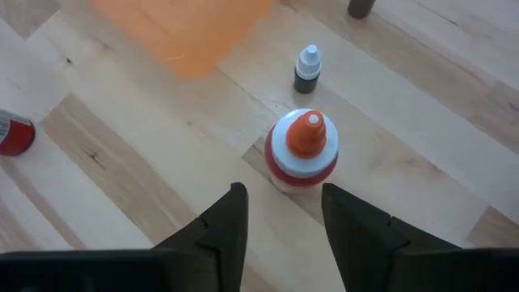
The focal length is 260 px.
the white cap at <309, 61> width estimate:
1.5 cm
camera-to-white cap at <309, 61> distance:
17.2 cm
